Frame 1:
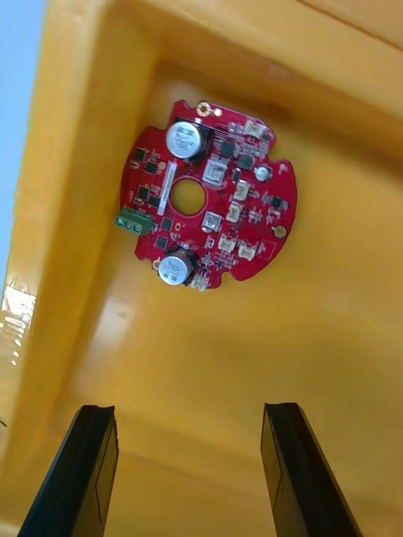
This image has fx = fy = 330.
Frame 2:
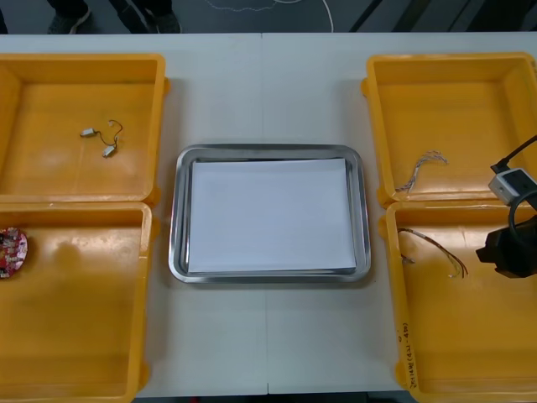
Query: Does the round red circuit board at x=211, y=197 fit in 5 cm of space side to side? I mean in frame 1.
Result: No
